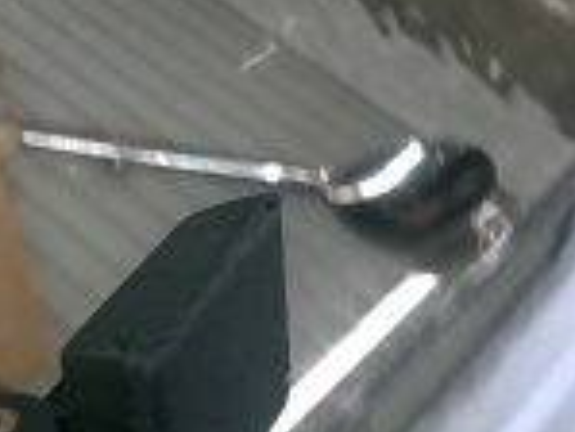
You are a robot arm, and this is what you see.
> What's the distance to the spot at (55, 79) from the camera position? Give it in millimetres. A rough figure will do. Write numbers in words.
Two hundred ninety-eight millimetres
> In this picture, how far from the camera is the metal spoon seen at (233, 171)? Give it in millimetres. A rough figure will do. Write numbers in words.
Two hundred seventy millimetres
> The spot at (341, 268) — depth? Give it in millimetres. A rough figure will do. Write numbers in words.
Two hundred forty-nine millimetres
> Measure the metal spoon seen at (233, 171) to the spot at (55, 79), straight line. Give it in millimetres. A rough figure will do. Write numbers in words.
Seventy-two millimetres
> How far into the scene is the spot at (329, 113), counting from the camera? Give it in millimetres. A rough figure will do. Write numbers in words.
Two hundred eighty-five millimetres
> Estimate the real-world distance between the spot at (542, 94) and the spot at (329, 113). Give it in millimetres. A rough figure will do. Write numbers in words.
Eighty-two millimetres
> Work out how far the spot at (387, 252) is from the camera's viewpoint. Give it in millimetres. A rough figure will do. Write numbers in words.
Two hundred fifty-one millimetres
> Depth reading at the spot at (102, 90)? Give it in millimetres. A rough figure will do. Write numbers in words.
Two hundred ninety-four millimetres
